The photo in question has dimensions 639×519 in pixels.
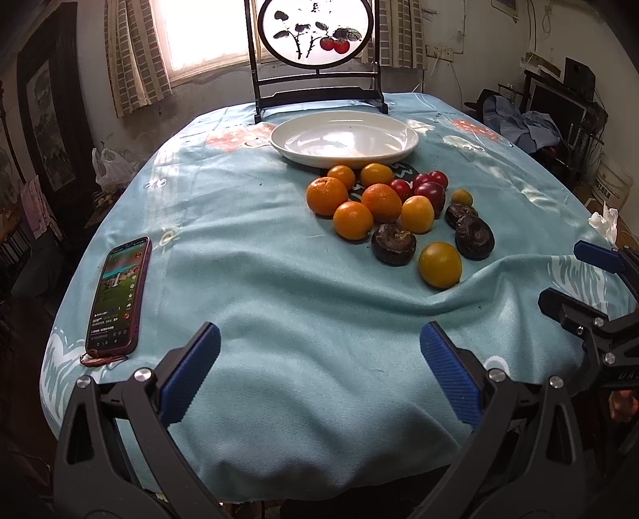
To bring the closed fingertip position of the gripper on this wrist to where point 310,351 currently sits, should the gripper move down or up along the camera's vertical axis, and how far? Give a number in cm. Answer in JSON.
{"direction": "down", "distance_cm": 3.3}

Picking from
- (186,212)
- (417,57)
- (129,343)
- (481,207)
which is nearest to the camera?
(129,343)

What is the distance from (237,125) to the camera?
532mm

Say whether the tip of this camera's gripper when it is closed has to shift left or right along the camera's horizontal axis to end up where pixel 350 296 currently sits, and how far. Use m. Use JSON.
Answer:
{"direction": "right", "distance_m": 0.024}

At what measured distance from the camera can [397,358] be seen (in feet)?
0.489

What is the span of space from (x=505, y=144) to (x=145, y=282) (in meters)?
0.754

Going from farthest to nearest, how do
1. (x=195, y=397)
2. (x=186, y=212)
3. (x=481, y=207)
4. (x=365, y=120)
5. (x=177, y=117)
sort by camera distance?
(x=177, y=117), (x=365, y=120), (x=186, y=212), (x=481, y=207), (x=195, y=397)

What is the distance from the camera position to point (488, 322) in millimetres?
160

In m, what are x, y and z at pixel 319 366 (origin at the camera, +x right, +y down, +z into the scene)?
(0.000, 0.075, 0.150)

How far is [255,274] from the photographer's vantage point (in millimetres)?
215

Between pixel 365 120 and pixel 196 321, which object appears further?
pixel 365 120

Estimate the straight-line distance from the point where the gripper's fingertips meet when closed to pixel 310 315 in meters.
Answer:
0.059

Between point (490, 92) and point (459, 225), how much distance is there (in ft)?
4.525

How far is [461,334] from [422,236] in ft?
0.373

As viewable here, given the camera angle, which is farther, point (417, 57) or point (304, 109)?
point (417, 57)

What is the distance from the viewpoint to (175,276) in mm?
224

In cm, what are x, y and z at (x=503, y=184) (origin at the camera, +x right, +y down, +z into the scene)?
(30.1, -11.3, 30.9)

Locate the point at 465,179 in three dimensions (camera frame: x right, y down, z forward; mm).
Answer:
(226, -116, 322)

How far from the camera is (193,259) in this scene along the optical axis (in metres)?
0.236

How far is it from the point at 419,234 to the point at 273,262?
0.151m

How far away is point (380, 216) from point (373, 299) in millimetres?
94

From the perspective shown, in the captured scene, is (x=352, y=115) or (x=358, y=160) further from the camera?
(x=352, y=115)

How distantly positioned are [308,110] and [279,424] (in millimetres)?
679

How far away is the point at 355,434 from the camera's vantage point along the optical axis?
0.364ft

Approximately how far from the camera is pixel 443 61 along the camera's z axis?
95.4cm

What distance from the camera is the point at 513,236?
0.229 m

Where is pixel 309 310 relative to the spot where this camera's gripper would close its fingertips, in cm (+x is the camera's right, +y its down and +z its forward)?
(-0.8, 1.1, 6.1)
